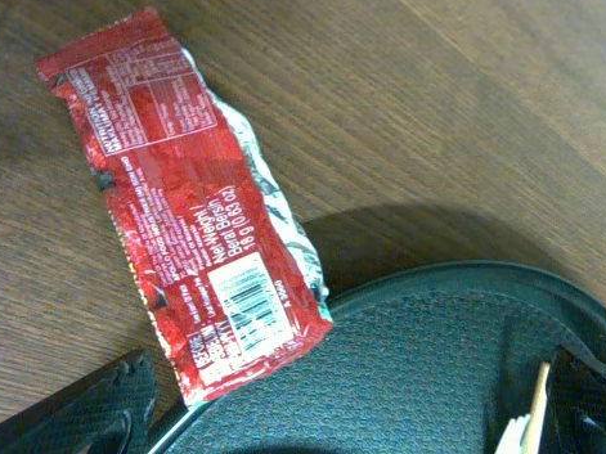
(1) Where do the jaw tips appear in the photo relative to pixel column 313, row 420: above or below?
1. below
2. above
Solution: 2. above
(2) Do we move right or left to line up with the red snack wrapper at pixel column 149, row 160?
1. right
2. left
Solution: 2. left
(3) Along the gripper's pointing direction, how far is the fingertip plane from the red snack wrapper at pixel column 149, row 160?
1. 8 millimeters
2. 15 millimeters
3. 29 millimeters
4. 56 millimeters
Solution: 4. 56 millimeters
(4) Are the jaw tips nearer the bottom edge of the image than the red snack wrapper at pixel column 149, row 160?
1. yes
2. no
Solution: 1. yes
